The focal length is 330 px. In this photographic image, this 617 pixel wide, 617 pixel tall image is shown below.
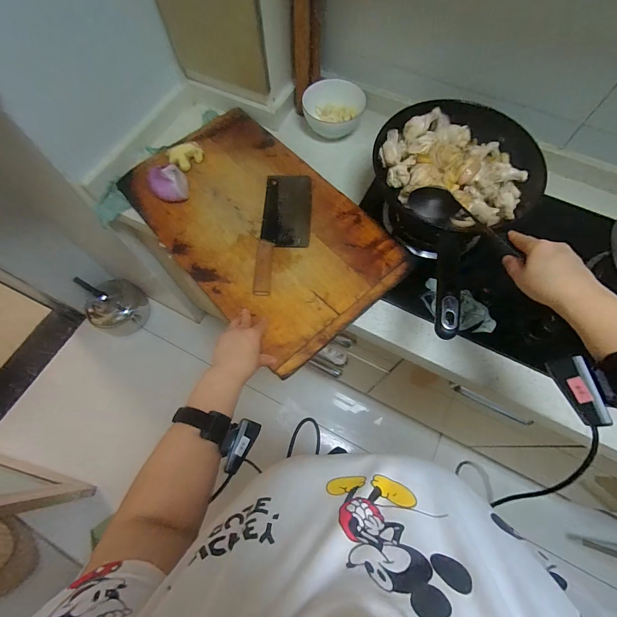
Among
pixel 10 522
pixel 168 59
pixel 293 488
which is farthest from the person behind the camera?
pixel 10 522

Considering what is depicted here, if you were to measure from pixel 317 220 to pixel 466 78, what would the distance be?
1.830 feet

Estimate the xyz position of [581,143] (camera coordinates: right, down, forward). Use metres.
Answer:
(0.617, -0.374, 0.742)

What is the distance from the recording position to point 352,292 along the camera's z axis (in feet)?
2.014

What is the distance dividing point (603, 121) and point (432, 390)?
1.000m

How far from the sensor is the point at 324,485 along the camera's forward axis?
26.6 cm

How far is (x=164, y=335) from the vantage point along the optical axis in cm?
162.6

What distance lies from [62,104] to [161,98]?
24.9cm

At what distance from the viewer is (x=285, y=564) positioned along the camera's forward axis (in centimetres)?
21.0

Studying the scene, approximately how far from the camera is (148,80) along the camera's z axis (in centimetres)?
79.5

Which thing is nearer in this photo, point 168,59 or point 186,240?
point 186,240

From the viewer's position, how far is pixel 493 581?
18.5 cm

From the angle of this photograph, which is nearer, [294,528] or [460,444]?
[294,528]

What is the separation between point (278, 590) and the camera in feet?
0.643

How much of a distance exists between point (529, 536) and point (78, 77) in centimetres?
194.7

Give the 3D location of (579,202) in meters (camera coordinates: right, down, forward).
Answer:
(0.664, -0.261, 0.805)

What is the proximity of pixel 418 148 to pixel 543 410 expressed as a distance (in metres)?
0.536

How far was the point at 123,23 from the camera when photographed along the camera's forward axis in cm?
72.3

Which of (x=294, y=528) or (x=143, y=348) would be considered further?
(x=143, y=348)

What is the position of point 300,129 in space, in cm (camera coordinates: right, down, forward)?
(-2.0, -46.3, 84.6)

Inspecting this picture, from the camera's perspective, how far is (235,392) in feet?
1.464

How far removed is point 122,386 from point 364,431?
1205mm

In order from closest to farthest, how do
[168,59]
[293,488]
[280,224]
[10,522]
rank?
1. [293,488]
2. [280,224]
3. [168,59]
4. [10,522]
